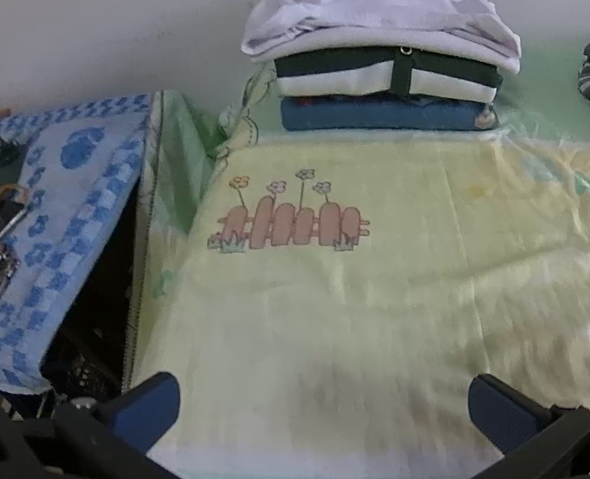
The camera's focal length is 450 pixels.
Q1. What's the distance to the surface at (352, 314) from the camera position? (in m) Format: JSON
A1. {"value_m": 0.308}

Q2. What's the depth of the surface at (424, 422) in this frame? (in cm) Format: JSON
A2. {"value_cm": 24.7}

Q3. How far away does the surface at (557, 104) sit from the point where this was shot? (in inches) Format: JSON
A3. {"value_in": 18.3}

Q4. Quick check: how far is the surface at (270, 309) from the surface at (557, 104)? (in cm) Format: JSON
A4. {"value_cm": 42.9}

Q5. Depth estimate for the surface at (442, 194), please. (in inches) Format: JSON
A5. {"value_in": 14.9}

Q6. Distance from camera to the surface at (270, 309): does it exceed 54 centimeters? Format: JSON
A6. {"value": false}

